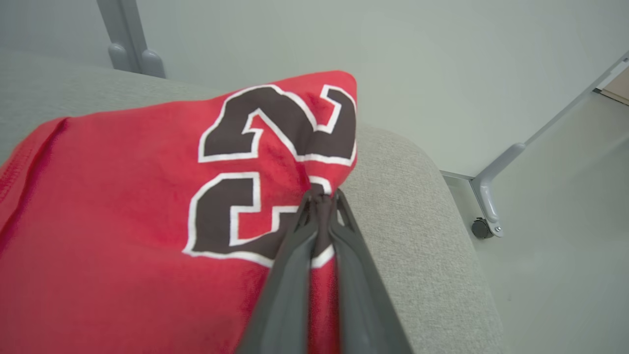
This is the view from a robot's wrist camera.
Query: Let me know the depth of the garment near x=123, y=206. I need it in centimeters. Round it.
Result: Approximately 17 centimeters.
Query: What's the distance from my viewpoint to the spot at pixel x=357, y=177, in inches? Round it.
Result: Approximately 10 inches.
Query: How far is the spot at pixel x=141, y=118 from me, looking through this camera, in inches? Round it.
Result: Approximately 8 inches.
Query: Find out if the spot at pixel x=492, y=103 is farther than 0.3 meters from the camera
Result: Yes.
